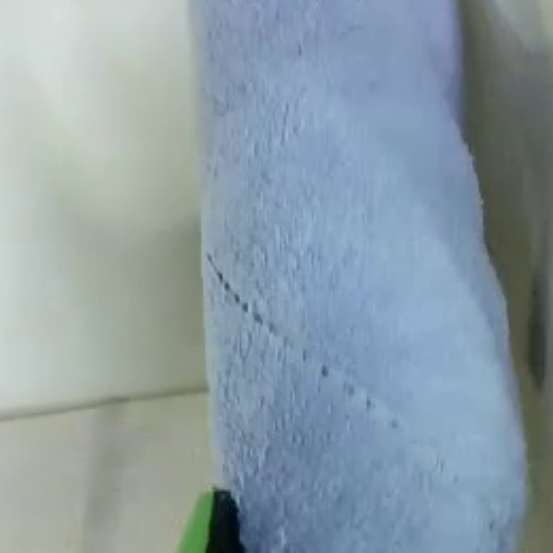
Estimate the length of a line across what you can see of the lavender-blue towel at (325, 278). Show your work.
Actual span: about 6.0 cm
Endpoints: (204, 296), (487, 255)
Span in the image = sqrt((487 - 204)^2 + (296 - 255)^2) = 286 px
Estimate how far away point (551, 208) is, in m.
0.157
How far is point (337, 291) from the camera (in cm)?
14.4
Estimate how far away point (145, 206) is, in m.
0.254
